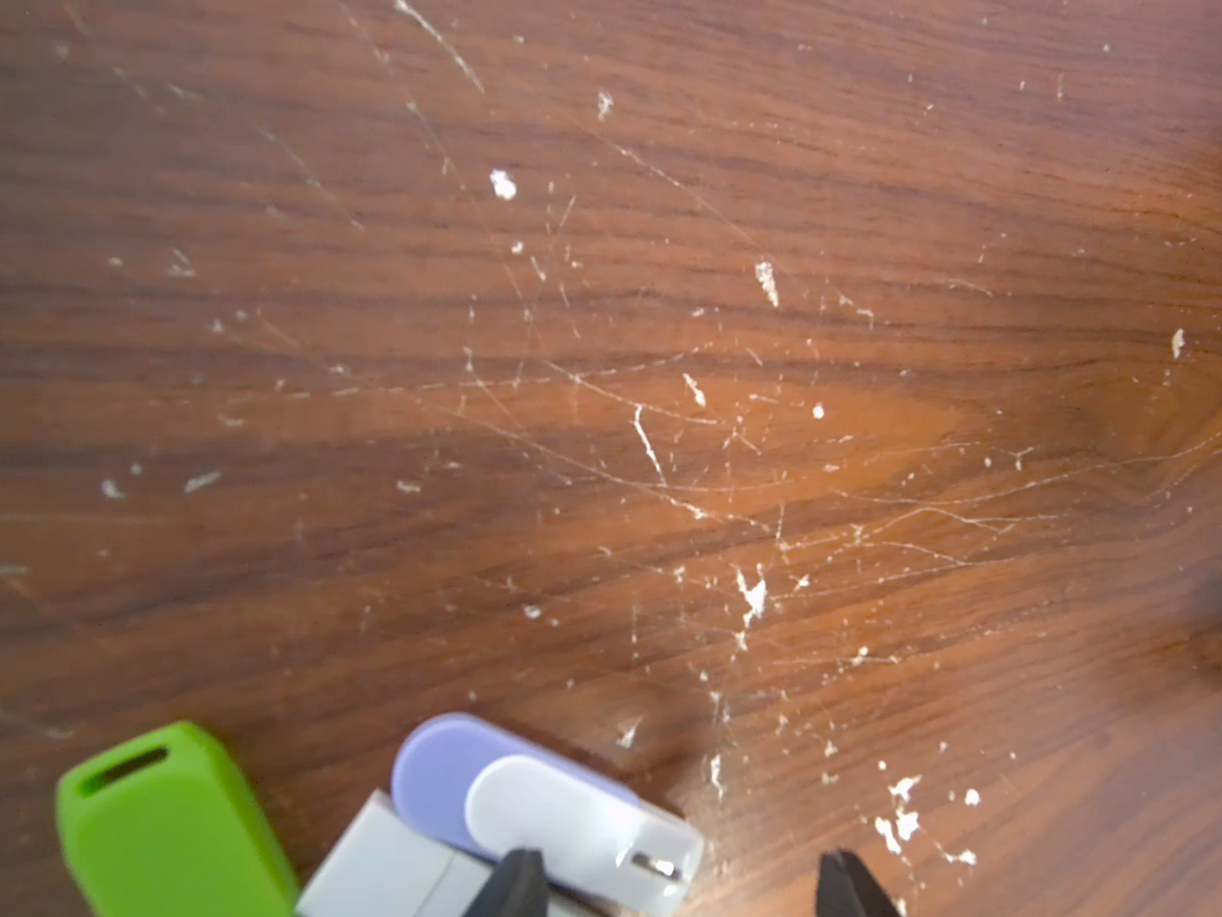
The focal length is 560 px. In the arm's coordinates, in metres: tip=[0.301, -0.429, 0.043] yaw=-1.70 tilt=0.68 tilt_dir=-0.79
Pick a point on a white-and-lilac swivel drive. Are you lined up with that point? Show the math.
White-and-lilac swivel drive: pixel (559, 817)
Where the gripper would land if lowered vertically: (654, 821)
Offset right in the image ≈ -0.018 m
Offset up in the image ≈ 0.004 m
Image right, in the arm's axes = (cos(yaw), sin(yaw)) = (cos(-1.70), sin(-1.70)) = (-0.129, -0.992)
Image up, in the arm's axes = (-sin(yaw), cos(yaw)) = (0.992, -0.129)
Move = offset right · image right + offset up · image up = -0.018 · (-0.129, -0.992) + 0.004 · (0.992, -0.129) = (0.006, 0.017) m
Goal = tip + move = (0.301, -0.429) + (0.006, 0.017) = (0.307, -0.412) m
Distance to move = √(0.006² + 0.017²) = 0.018 m
Lined up (within 0.02 m)? 0.018 < 0.02, so yes
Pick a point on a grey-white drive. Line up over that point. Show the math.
Grey-white drive: pixel (393, 882)
Where the gripper would land if lowered vertically: (654, 821)
Offset right in the image ≈ -0.044 m
Offset up in the image ≈ -0.002 m
Image right, in the arm's axes = (cos(yaw), sin(yaw)) = (cos(-1.70), sin(-1.70)) = (-0.129, -0.992)
Image up, in the arm's axes = (-sin(yaw), cos(yaw)) = (0.992, -0.129)
Move = offset right · image right + offset up · image up = -0.044 · (-0.129, -0.992) + (-0.002) · (0.992, -0.129) = (0.004, 0.044) m
Goal = tip + move = (0.301, -0.429) + (0.004, 0.044) = (0.305, -0.385) m
Distance to move = √(0.004² + 0.044²) = 0.044 m
Lined up already (within 0.02 m)? 0.044 ≥ 0.02, so no
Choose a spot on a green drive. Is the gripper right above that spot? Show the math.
Green drive: pixel (178, 869)
Where the gripper would land if lowered vertically: (654, 821)
Offset right in the image ≈ -0.070 m
Offset up in the image ≈ 0.006 m (measured parallel to the ground, though from here the point appears below the landing spot)
Image right, in the arm's axes = (cos(yaw), sin(yaw)) = (cos(-1.70), sin(-1.70)) = (-0.129, -0.992)
Image up, in the arm's axes = (-sin(yaw), cos(yaw)) = (0.992, -0.129)
Move = offset right · image right + offset up · image up = -0.070 · (-0.129, -0.992) + 0.006 · (0.992, -0.129) = (0.015, 0.069) m
Goal = tip + move = (0.301, -0.429) + (0.015, 0.069) = (0.316, -0.360) m
Distance to move = √(0.015² + 0.069²) = 0.071 m
Lined up (within 0.02 m)? 0.071 ≥ 0.02, so no
